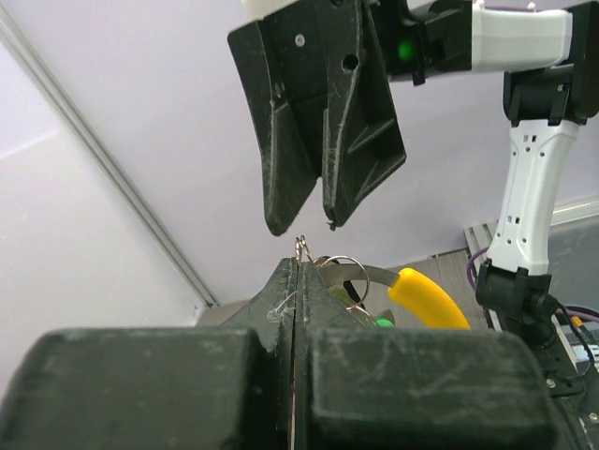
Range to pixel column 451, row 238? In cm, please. approximately 83.4 cm
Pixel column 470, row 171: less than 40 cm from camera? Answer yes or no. no
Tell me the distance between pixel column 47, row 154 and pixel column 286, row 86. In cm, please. approximately 75.9 cm
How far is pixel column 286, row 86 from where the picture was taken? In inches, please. approximately 8.4 in
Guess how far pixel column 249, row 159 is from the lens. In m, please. approximately 0.823 m
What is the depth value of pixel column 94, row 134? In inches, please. approximately 33.8 in
